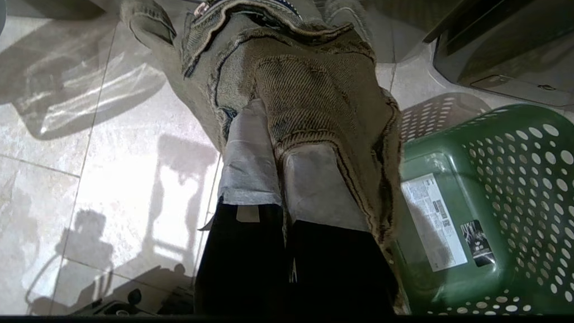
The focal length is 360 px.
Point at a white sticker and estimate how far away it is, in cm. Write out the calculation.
Position in the image: (433, 226)
Edges: (416, 178), (451, 267)
Size in the image = √((451 − 416)² + (267 − 178)²) = 96 px
Physical size ≈ 18.9 cm
Depth = focal length × physical size / size in the image = 360 × 18.9 / 96 = 70.9 cm
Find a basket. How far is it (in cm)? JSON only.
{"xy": [496, 248], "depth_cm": 69.5}
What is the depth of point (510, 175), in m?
0.60
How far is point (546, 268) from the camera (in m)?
0.58
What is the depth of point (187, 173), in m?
0.84
